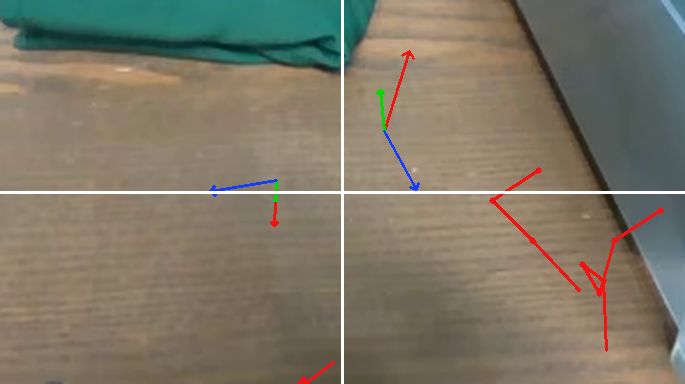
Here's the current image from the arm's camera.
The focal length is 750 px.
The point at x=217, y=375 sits 233 mm from the camera.
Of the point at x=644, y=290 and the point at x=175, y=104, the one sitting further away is the point at x=175, y=104.
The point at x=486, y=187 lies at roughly 272 mm from the camera.
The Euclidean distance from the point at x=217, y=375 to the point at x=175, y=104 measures 117 mm.
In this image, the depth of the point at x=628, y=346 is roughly 231 mm.
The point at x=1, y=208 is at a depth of 274 mm.
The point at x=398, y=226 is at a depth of 263 mm.
